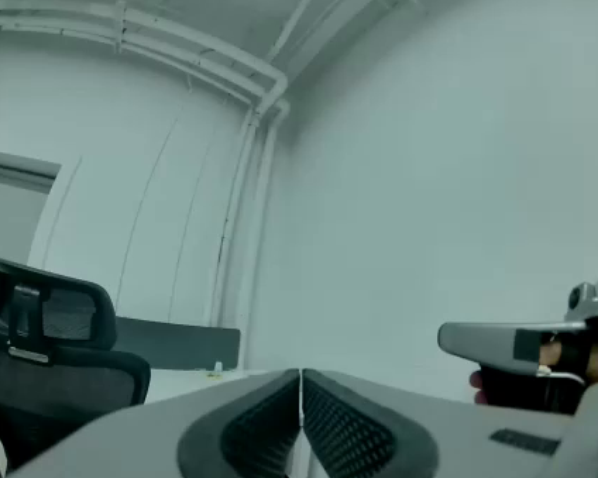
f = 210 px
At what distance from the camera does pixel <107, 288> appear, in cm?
88.7
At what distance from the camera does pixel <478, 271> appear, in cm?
52.9
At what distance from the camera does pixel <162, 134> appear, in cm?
125.0
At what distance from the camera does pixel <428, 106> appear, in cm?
83.5
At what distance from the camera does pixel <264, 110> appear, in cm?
162.6
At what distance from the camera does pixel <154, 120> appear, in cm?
122.8
